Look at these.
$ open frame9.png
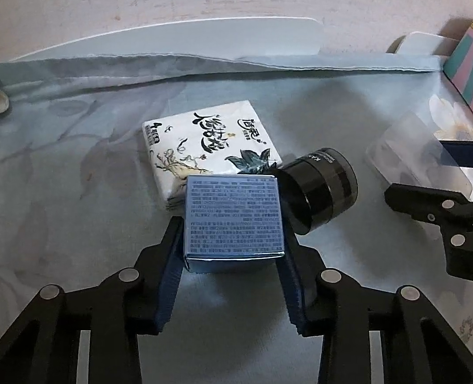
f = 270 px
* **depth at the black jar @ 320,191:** 12.2 cm
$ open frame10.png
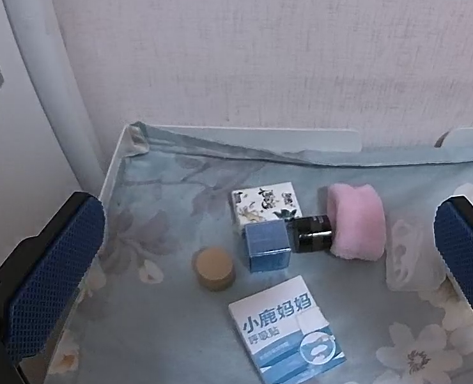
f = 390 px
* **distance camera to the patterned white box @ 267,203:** 40.3 cm
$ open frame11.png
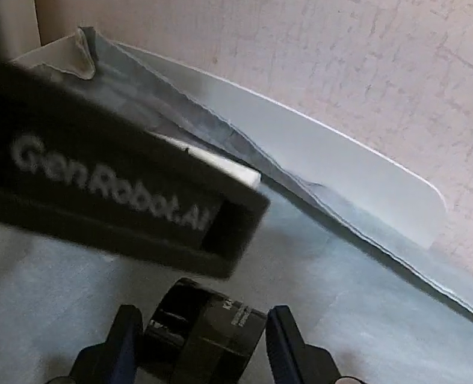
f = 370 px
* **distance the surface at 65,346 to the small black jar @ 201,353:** 6.8 cm
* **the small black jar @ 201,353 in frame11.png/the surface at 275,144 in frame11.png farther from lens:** The surface at 275,144 in frame11.png
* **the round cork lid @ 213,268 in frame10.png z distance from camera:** 36.1 cm
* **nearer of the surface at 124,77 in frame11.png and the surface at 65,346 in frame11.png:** The surface at 65,346 in frame11.png
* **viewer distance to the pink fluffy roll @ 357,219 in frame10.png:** 36.2 cm
